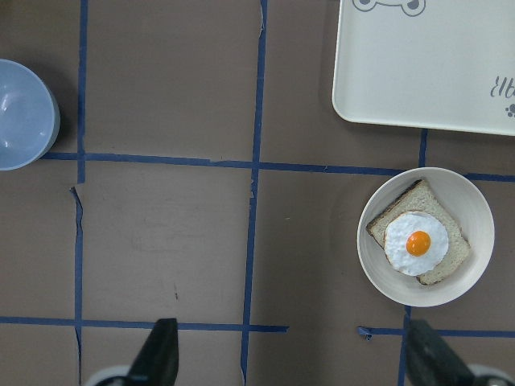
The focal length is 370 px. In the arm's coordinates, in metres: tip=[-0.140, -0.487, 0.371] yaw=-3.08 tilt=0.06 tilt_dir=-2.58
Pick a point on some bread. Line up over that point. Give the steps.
Bread: at (417, 197)
Spot straight below the gripper: (255, 213)
Error right in the picture ≈ 0.228 m
Error up in the picture ≈ 0.023 m
Picture right, in the arm's axes = (cos(yaw), sin(yaw)) = (cos(-3.08), sin(-3.08)) = (-0.998, -0.062)
Picture up, in the arm's axes = (-sin(yaw), cos(yaw)) = (0.062, -0.998)
Move = error right * picture right + error up * picture up = 0.228 * (-0.998, -0.062) + 0.023 * (0.062, -0.998) = (-0.226, -0.037) m
Target = tip + move = (-0.140, -0.487) + (-0.226, -0.037) = (-0.366, -0.524) m
Distance to move = sqrt((-0.226)^2 + (-0.037)^2) = 0.229 m
Already lined up (within 0.02 m)? 0.229 >= 0.02, so no
